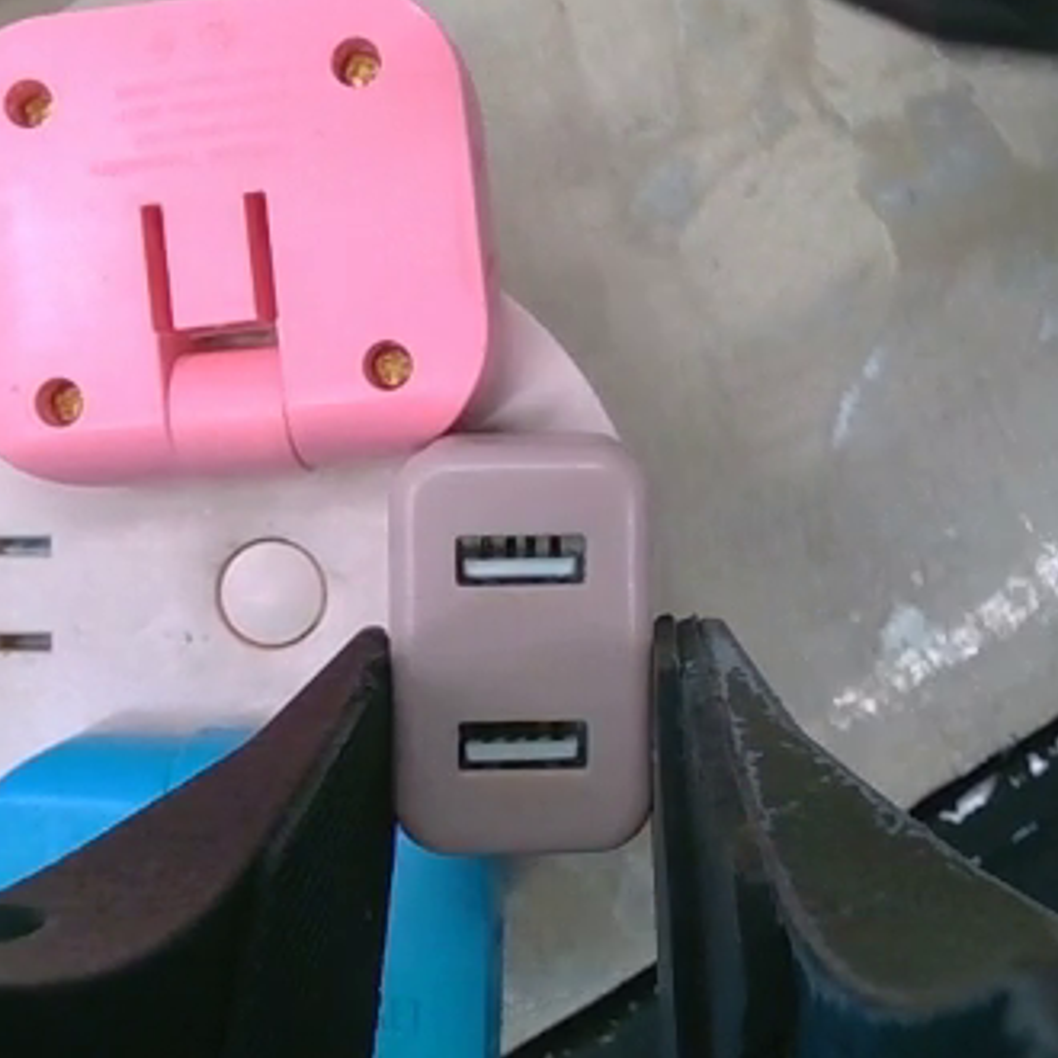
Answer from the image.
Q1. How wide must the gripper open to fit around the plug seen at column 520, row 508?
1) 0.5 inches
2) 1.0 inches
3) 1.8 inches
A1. 2) 1.0 inches

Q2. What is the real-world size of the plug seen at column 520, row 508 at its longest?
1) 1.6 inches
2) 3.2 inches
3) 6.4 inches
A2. 1) 1.6 inches

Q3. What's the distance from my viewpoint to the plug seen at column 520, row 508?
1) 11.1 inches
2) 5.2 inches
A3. 2) 5.2 inches

